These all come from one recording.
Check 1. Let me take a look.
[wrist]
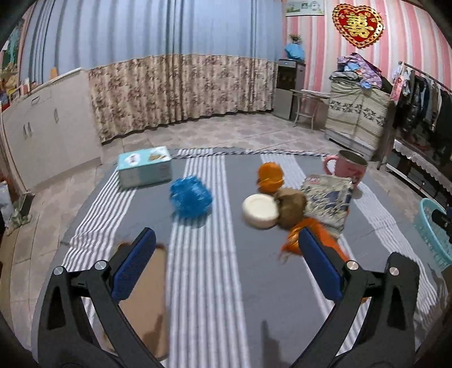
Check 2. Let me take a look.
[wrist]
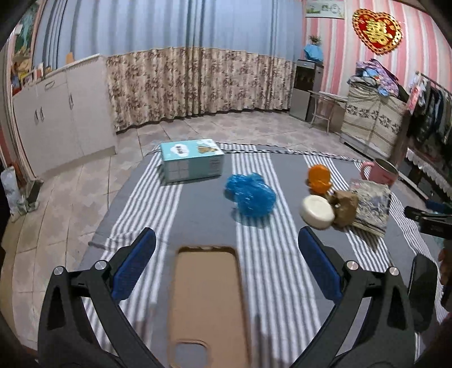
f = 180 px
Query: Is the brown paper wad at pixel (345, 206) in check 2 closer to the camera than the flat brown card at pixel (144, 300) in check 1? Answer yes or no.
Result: no
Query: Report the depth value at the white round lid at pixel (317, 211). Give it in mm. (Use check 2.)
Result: 236 mm
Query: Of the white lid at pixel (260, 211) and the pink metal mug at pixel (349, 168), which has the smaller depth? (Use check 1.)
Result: the white lid
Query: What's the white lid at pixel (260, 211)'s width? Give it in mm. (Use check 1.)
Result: 55 mm
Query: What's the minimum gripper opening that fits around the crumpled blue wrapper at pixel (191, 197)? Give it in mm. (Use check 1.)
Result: 57 mm
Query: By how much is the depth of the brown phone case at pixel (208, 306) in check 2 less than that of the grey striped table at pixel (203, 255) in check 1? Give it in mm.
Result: 63 mm
